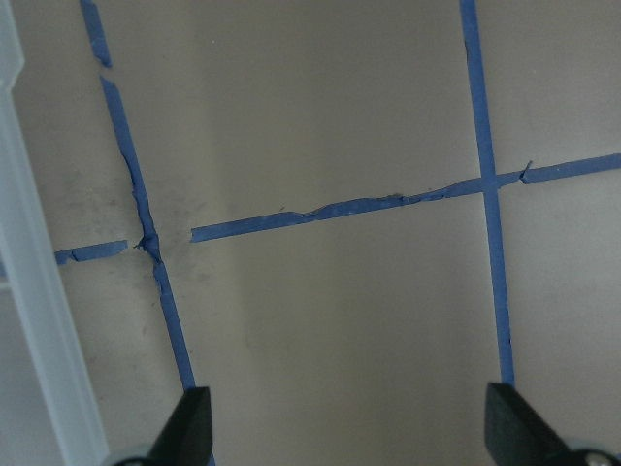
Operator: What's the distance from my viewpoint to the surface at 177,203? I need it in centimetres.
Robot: 31.2 cm.
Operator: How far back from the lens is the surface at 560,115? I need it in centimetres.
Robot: 30.0 cm.
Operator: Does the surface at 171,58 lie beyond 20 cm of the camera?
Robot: Yes.
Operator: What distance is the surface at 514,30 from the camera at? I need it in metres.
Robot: 0.288 m.
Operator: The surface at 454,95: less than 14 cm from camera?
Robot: No.
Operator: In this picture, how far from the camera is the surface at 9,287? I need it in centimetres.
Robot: 32.4 cm.
